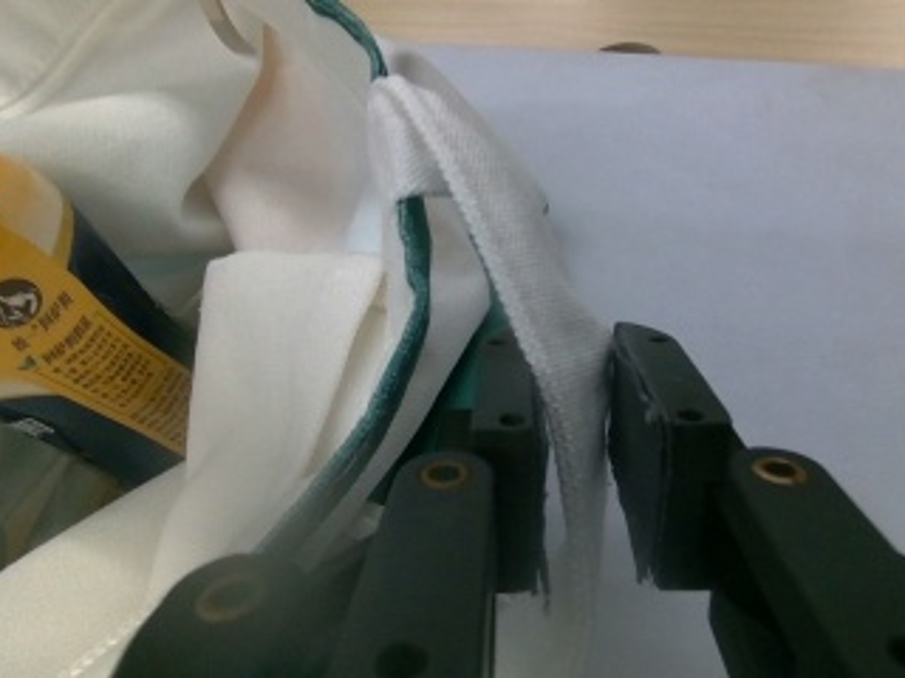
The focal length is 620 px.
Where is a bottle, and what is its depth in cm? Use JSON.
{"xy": [55, 354], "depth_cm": 14.3}
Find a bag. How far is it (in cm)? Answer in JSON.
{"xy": [306, 193], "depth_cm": 18.2}
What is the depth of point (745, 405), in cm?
20.0
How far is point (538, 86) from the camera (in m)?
0.320
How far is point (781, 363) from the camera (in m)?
0.205
